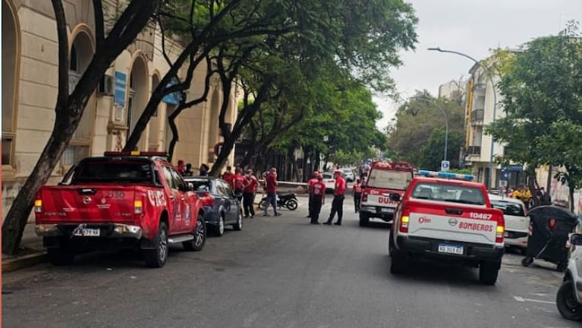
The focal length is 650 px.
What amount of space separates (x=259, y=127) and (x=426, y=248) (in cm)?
3062

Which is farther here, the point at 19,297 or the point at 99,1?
the point at 99,1

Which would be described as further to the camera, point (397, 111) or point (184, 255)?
point (397, 111)

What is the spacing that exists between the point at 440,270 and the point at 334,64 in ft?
21.5

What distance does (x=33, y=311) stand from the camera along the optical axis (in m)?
7.14

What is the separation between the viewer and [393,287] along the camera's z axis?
1005 centimetres

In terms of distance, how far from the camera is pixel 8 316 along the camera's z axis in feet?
22.4

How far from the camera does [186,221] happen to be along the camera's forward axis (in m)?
12.5

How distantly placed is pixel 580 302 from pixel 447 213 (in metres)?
2.87

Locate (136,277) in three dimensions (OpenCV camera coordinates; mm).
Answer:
(-2321, 1709, 9805)

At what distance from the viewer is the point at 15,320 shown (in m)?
6.70

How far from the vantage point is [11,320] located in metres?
6.66

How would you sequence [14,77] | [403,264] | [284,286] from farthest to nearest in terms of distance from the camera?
[14,77] > [403,264] > [284,286]

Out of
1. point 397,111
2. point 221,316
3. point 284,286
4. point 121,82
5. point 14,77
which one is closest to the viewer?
point 221,316

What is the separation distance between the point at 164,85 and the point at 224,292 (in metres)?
8.26

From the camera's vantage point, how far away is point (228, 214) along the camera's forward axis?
696 inches

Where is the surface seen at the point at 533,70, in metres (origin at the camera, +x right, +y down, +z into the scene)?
(7.86, -3.02, 21.14)

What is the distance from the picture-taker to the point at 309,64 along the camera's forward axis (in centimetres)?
1516

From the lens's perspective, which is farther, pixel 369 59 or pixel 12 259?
pixel 369 59

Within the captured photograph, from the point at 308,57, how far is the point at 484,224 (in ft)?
19.3

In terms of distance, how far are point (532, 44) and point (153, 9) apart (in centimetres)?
1425

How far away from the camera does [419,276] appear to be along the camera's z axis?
37.6 feet

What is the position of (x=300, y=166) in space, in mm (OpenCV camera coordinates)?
(1027, 299, 73375)
